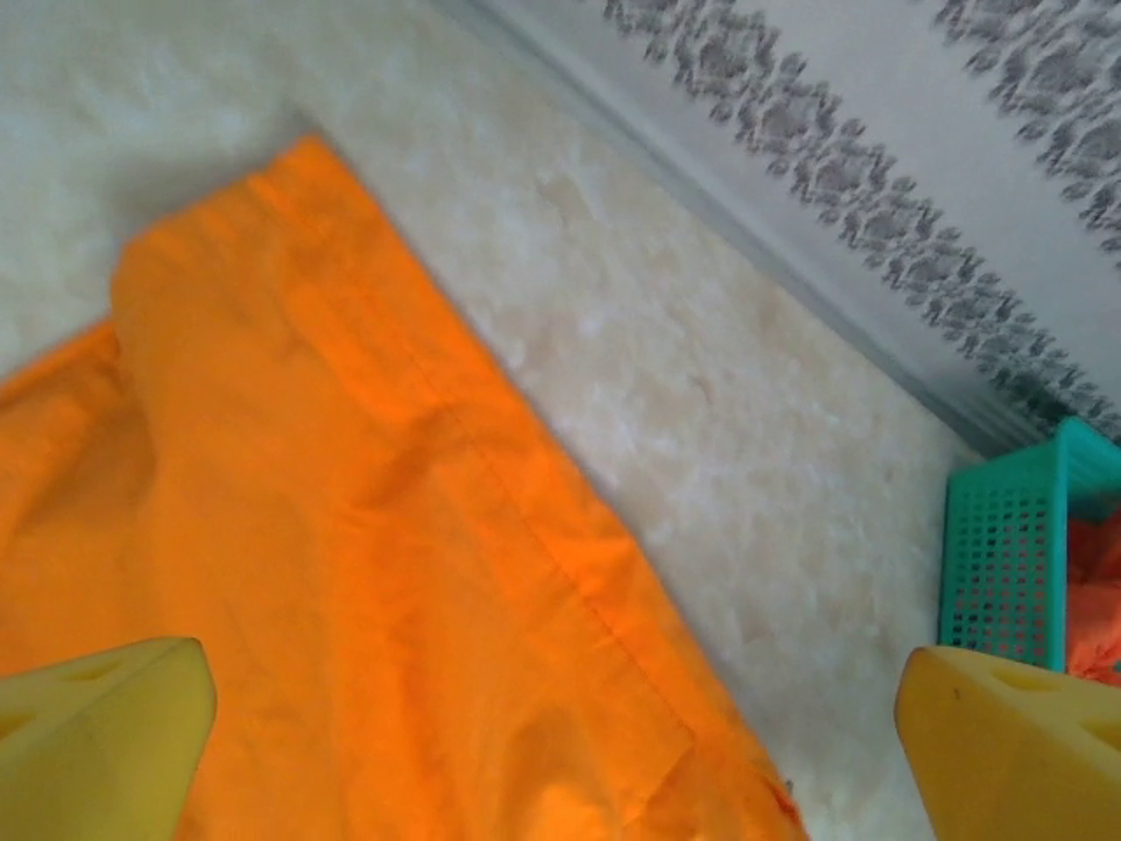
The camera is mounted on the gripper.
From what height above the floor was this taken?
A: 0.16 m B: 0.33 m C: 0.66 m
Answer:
B: 0.33 m
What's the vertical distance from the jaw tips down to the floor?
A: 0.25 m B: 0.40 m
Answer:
A: 0.25 m
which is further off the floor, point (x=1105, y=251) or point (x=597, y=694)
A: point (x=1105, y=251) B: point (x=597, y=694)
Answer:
A: point (x=1105, y=251)
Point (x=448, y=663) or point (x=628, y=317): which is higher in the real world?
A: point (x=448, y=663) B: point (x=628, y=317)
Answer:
A: point (x=448, y=663)
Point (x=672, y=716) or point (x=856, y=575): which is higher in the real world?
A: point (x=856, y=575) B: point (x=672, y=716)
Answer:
B: point (x=672, y=716)
